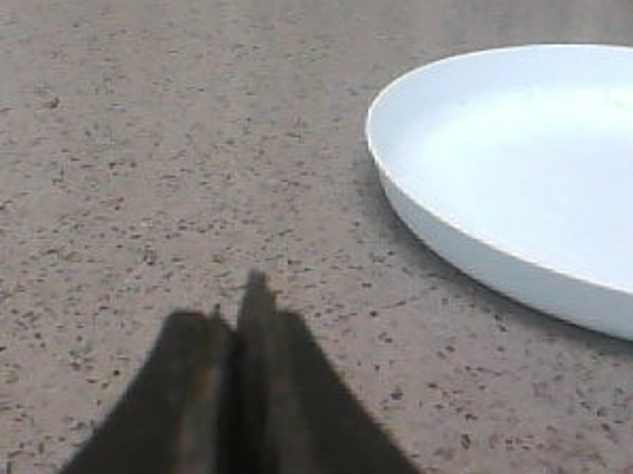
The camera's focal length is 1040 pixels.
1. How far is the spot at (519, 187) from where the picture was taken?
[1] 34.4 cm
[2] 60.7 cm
1
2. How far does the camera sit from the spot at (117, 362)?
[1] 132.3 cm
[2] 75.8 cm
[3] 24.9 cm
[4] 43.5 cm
3
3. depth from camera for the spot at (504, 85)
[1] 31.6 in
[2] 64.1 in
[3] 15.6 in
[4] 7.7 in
3
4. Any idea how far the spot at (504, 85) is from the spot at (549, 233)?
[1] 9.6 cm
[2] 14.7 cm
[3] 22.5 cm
1
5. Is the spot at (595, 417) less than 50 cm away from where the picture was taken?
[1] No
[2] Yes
2
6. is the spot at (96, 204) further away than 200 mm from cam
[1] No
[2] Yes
2
